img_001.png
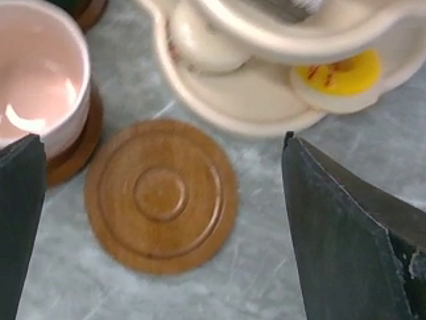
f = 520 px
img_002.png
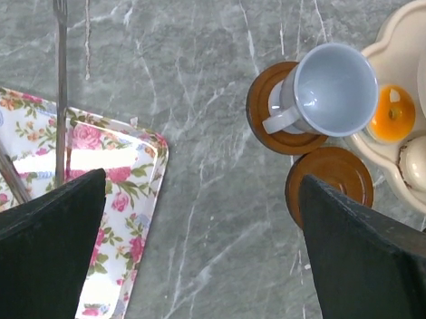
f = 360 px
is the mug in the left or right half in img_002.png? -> right
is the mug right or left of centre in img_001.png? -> left
